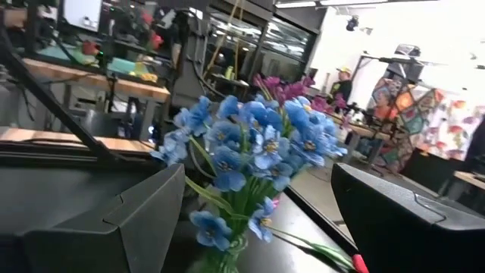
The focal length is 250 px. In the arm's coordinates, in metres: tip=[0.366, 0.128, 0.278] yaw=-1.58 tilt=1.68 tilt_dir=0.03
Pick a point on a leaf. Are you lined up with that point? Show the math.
Leaf: pixel (216, 199)
Going straight down, the gripper lands: below the image
Offset right in the image ≈ -0.014 m
Offset up in the image ≈ 0.108 m
Image right, in the arm's axes = (cos(yaw), sin(yaw)) = (cos(-1.58), sin(-1.58)) = (-0.009, -1.000)
Image up, in the arm's axes = (-sin(yaw), cos(yaw)) = (1.000, -0.009)
Move = offset right × image right + offset up × image up = -0.014 × (-0.009, -1.000) + 0.108 × (1.000, -0.009) = (0.108, 0.013) m
Target = tip + move = (0.366, 0.128) + (0.108, 0.013) = (0.474, 0.141) m
Distance to move = √(0.108² + 0.013²) = 0.109 m
Lined up (within 0.02 m)? 0.109 ≥ 0.02, so no
